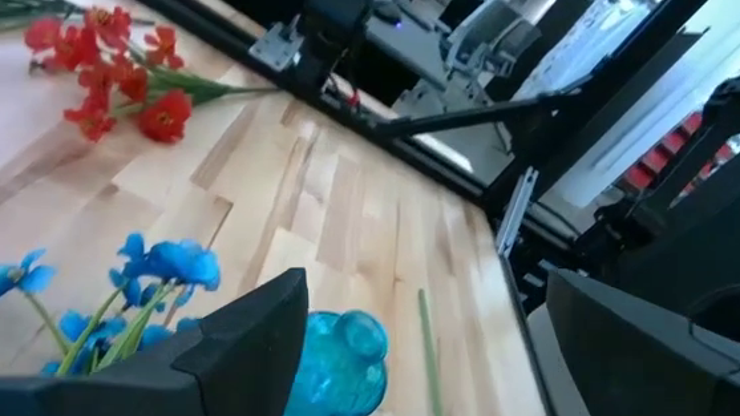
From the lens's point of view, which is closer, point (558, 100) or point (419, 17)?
point (558, 100)

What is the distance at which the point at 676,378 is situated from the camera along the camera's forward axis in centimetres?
6.3

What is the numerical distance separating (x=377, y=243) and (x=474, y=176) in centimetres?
34.0

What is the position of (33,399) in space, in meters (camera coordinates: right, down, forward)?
(-0.028, 0.016, 0.036)

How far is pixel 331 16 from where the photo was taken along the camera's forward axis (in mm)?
551

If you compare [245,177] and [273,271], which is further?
[245,177]

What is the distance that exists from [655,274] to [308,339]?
2.536 m

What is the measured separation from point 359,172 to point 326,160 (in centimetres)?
5.1

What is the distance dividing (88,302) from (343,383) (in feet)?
0.551

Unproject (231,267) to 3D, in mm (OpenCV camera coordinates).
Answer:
(-109, 47, 345)

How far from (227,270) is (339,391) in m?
0.166

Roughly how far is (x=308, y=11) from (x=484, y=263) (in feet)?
1.338

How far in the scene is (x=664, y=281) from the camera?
2139mm

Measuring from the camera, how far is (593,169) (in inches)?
152.31

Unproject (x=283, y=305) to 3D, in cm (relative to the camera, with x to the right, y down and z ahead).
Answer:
(-1.7, 1.9, 8.7)

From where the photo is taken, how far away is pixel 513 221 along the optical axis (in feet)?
2.164

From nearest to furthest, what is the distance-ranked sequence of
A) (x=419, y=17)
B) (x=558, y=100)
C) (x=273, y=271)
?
1. (x=273, y=271)
2. (x=558, y=100)
3. (x=419, y=17)

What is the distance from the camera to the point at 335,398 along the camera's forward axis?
209 mm

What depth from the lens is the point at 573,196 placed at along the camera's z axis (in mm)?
4051

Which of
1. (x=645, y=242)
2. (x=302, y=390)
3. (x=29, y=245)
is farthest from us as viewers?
(x=645, y=242)

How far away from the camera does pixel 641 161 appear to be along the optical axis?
3803 mm

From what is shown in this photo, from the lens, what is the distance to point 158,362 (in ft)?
0.205

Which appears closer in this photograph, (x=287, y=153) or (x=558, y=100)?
(x=287, y=153)
